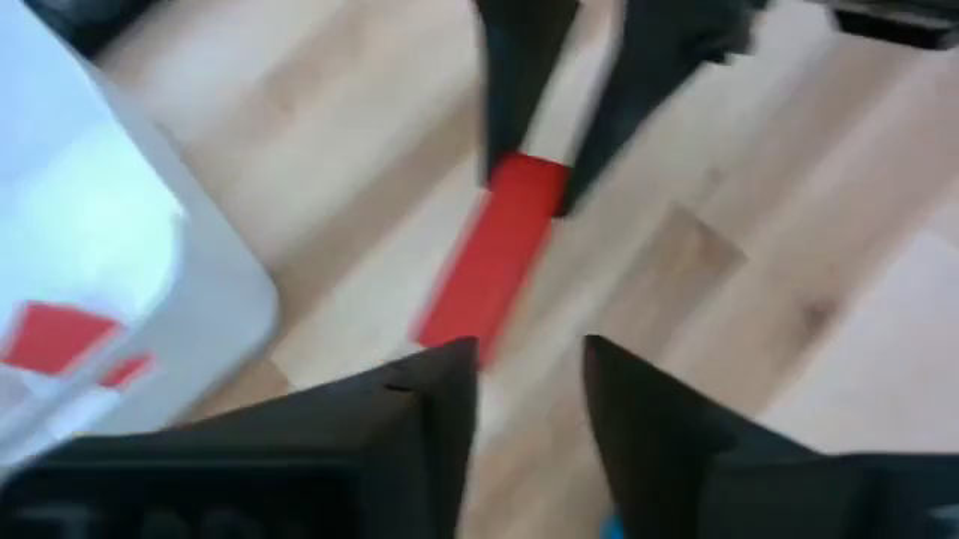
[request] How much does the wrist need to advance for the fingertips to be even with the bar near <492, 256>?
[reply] About 5.1cm.
